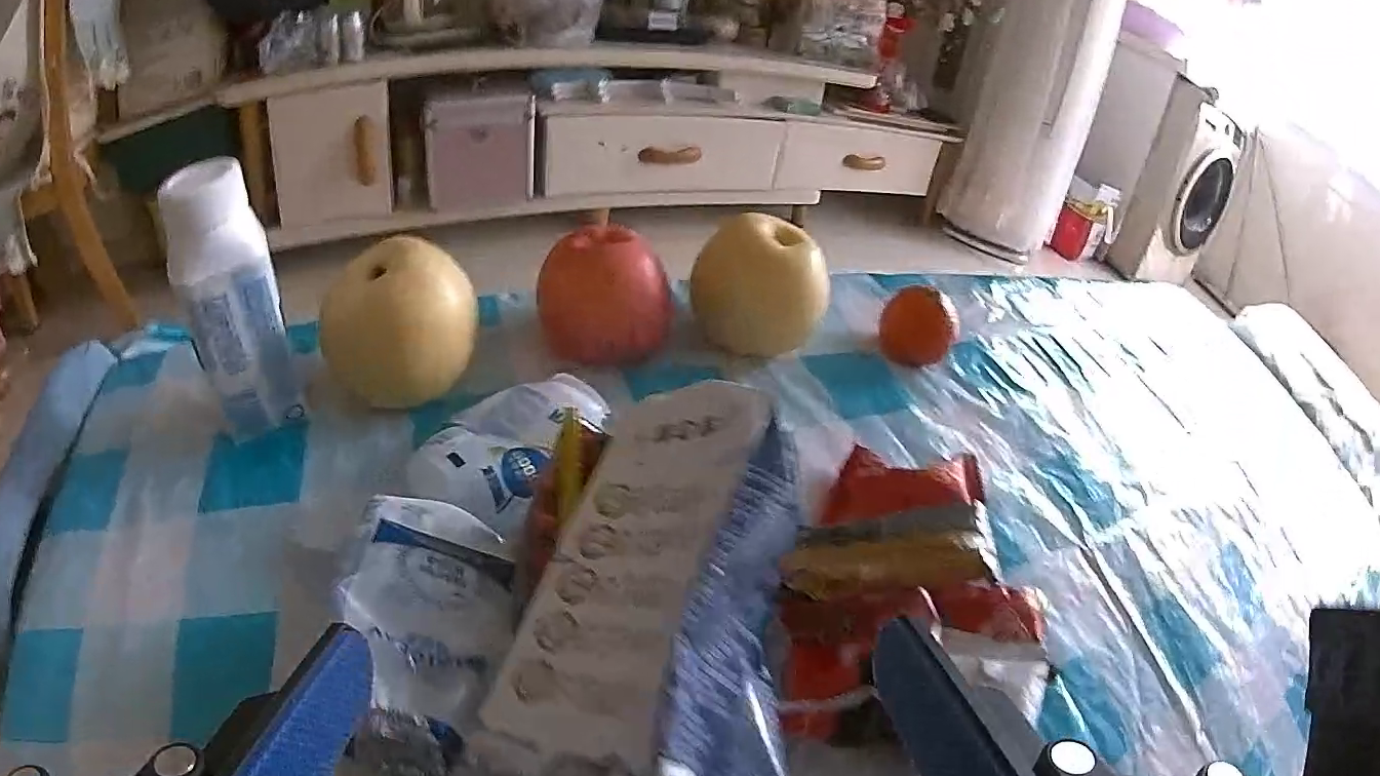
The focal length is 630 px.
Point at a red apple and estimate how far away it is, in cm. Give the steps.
Location: (605, 296)
Opposite edges: (538, 294), (670, 294)
Apparent span = 670 - 538 = 132 px
True span ≈ 6.9 cm
Depth = focal length · true span / apparent span = 630 · 6.9 / 132 = 32.9 cm
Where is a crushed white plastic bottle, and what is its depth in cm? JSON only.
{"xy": [223, 277], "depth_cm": 22.0}
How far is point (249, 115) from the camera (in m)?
0.938
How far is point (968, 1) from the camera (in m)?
1.129
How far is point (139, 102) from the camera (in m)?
0.872
